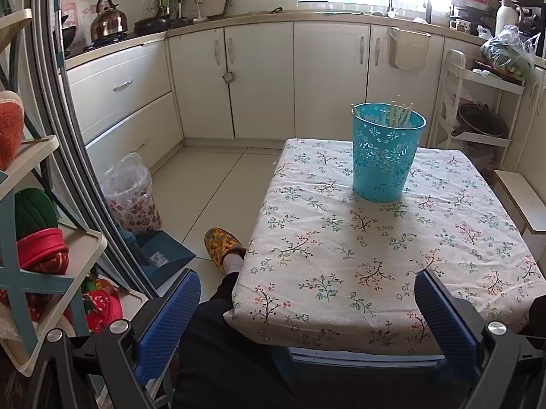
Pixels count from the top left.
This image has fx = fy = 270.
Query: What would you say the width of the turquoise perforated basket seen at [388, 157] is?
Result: 114 mm wide.
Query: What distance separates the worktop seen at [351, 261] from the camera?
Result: It's roughly 376 mm from the lens.
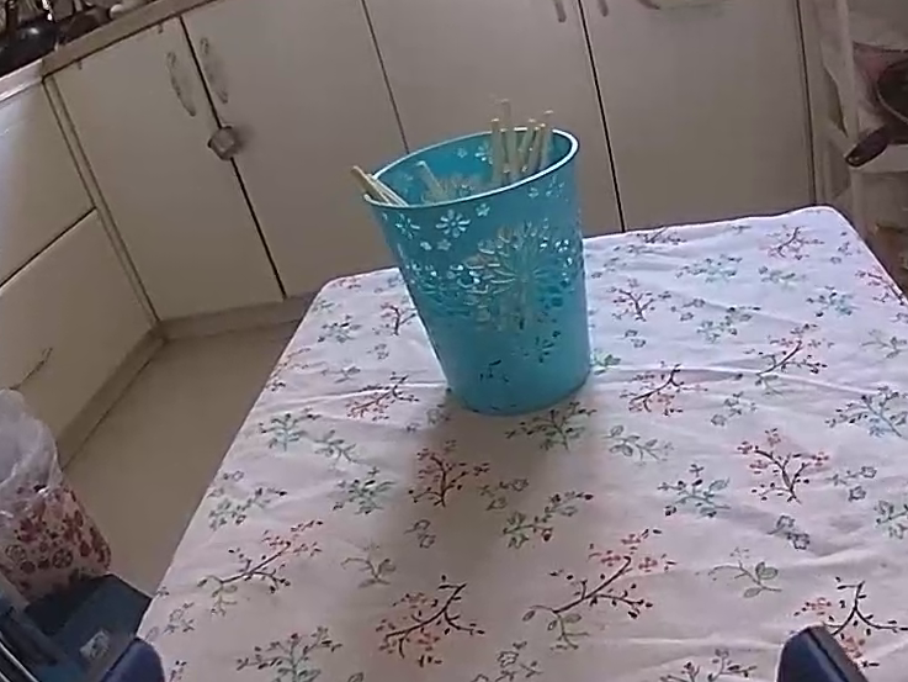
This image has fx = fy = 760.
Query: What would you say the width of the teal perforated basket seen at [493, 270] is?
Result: 113 mm wide.
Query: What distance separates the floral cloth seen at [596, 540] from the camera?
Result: It's roughly 394 mm from the lens.
